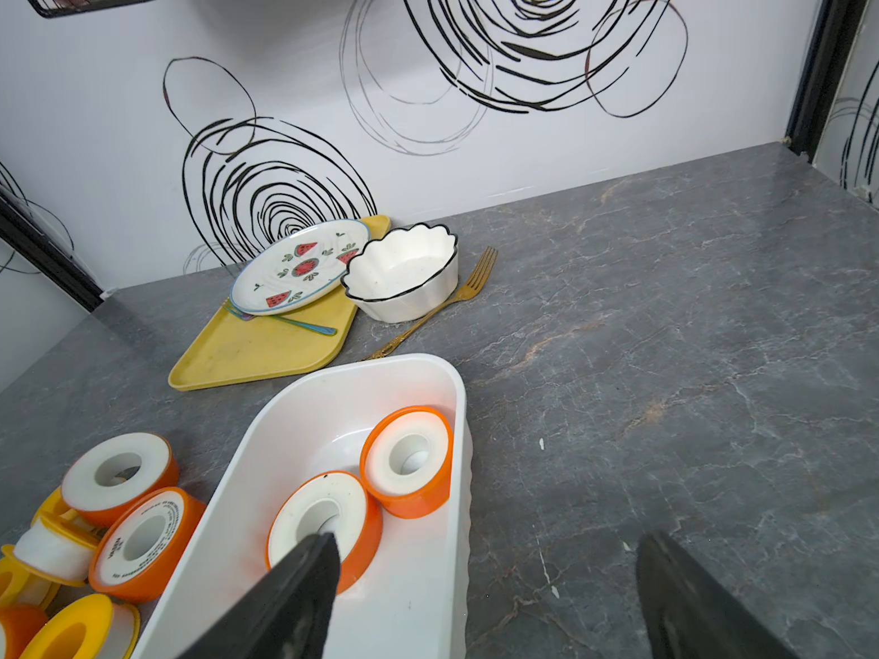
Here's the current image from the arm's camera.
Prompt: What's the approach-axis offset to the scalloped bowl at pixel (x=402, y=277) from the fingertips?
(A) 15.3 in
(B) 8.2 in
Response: A

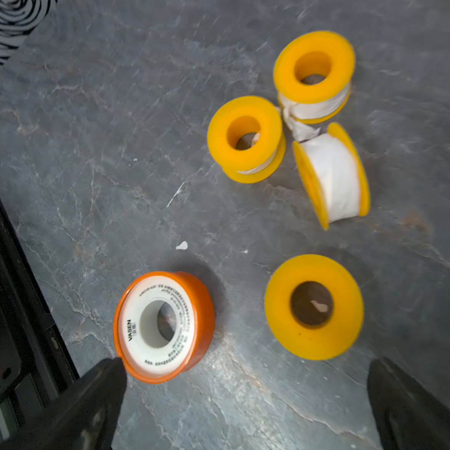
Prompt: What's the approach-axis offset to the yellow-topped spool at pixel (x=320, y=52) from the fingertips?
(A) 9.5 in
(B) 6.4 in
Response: B

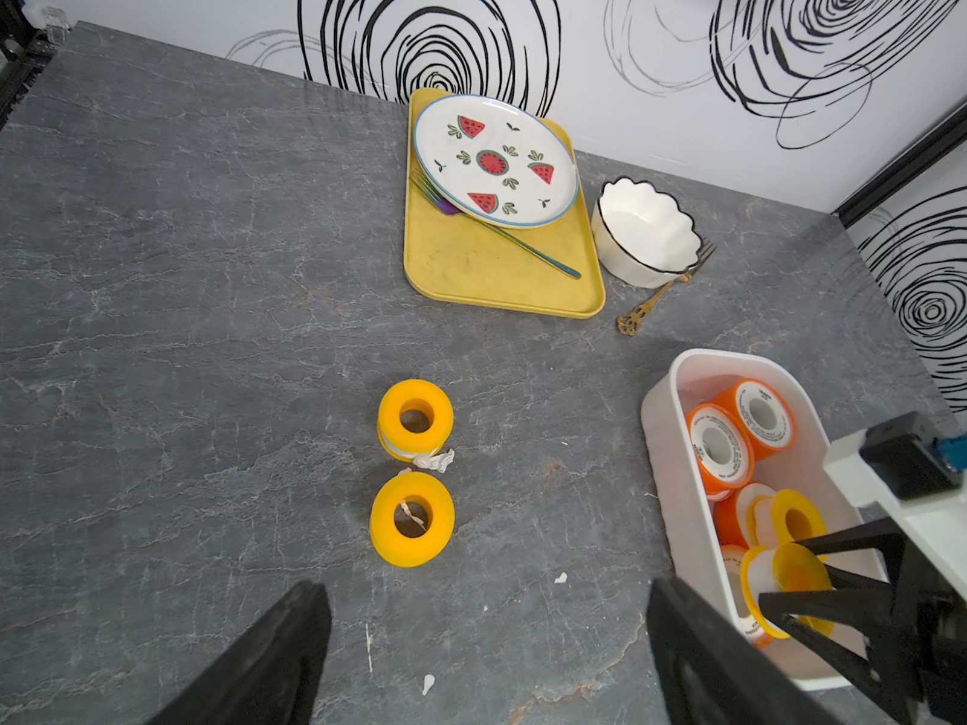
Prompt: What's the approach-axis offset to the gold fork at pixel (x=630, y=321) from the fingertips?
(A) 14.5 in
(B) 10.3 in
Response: A

